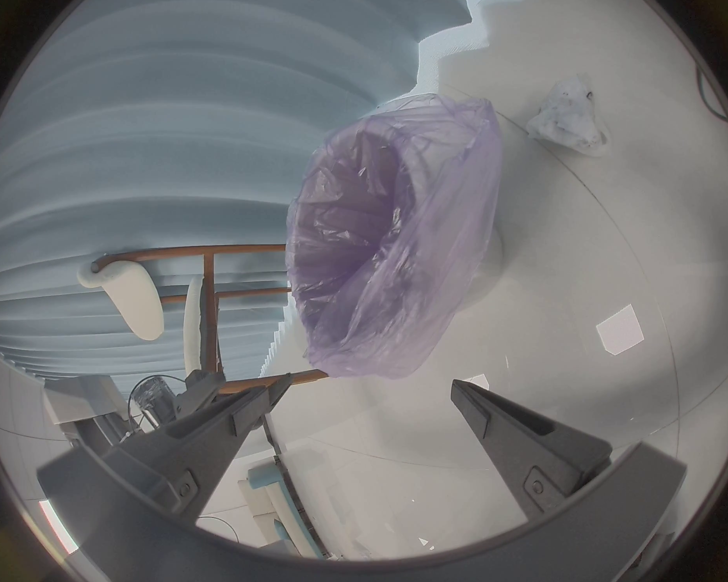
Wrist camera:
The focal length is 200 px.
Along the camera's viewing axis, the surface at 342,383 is 672 mm out.
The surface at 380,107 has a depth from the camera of 400 mm.
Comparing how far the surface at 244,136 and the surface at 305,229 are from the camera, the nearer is the surface at 305,229.
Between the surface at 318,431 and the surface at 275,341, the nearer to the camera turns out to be the surface at 318,431.
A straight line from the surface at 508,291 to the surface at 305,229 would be 310 mm long.
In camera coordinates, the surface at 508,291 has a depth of 265 mm.
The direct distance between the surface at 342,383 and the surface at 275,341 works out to 966 mm.
